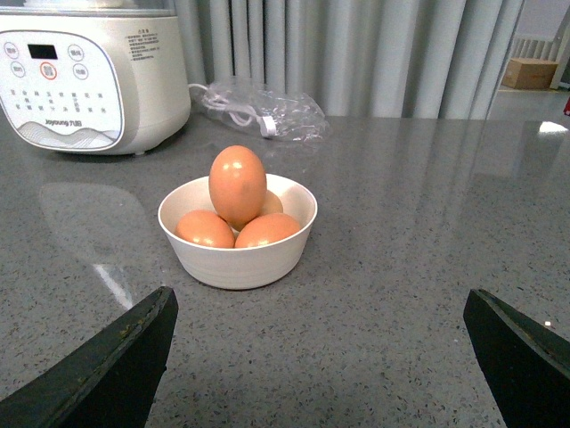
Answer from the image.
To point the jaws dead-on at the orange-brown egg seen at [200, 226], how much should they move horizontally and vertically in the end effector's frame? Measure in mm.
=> left by 69 millimetres and down by 62 millimetres
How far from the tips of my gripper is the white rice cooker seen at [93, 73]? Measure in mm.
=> 400 millimetres
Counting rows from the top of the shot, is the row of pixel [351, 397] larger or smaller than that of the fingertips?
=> larger
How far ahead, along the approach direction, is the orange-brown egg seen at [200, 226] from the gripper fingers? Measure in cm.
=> 13.9 centimetres
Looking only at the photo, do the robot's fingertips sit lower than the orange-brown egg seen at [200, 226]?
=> yes
